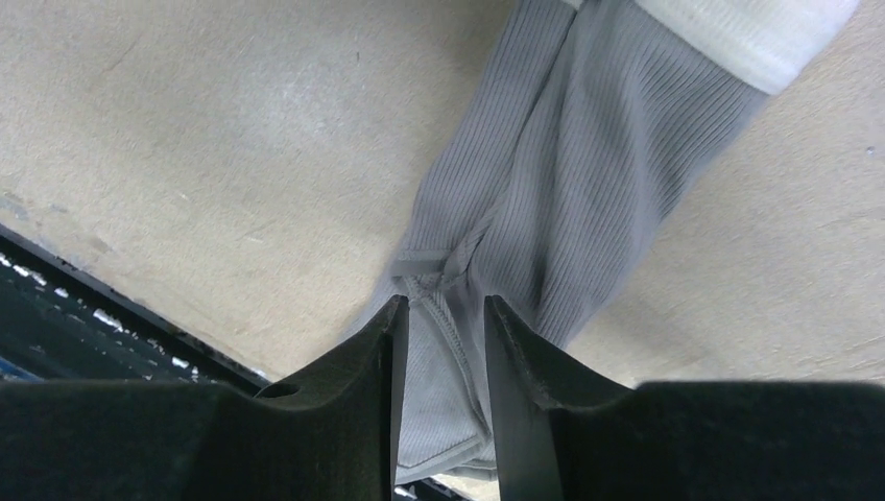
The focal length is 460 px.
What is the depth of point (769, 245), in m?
0.162
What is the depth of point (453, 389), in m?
0.192
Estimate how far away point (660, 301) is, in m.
0.176
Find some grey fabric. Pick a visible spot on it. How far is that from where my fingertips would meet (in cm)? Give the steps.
Where the fingertips would meet: at (446, 304), depth: about 15.0 cm
Grey fabric: at (606, 114), depth: about 13.0 cm
Forward = object depth - fingertip depth = 13.0 - 15.0 = -2.0 cm
Right of the fingertips: about 4.7 cm
Down from the fingertips: about -5.7 cm
Total distance = sqrt(forward^2 + right^2 + down^2) = sqrt((-2.0)^2 + 4.7^2 + (-5.7)^2) = 7.7 cm
